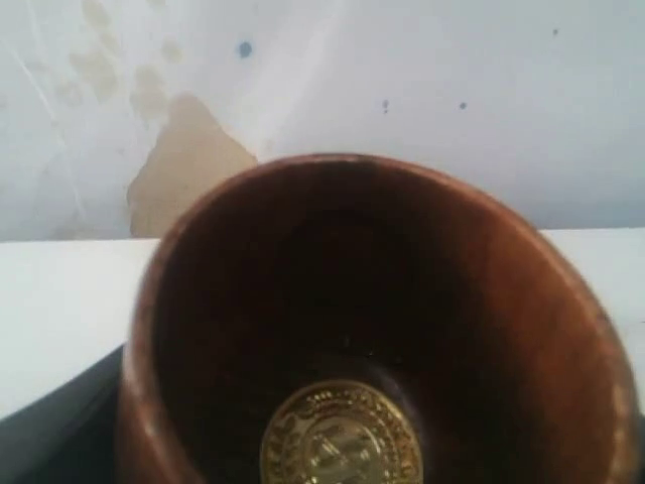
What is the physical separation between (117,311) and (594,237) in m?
0.377

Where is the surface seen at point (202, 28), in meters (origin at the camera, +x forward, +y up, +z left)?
(0.318, 0.121, 0.075)

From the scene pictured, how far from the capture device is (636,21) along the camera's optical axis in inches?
14.35

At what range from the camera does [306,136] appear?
376 mm

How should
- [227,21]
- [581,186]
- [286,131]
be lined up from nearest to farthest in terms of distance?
[227,21] → [286,131] → [581,186]

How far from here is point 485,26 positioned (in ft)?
1.135

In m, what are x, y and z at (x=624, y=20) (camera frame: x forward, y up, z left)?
(0.363, 0.144, -0.220)

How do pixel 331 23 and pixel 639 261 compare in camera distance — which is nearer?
pixel 331 23

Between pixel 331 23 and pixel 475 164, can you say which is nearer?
pixel 331 23

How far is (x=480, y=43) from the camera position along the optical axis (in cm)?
35.3

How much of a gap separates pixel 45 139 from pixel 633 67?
43.9cm

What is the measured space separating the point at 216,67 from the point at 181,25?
32 mm

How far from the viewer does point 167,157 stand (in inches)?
14.58

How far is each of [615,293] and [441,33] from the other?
221mm

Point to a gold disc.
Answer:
(342, 435)

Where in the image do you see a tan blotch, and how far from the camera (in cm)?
(186, 166), 37.7 cm

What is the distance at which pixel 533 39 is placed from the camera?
0.359 m

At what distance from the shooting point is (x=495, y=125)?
0.397m

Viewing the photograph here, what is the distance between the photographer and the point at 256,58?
33.4 centimetres
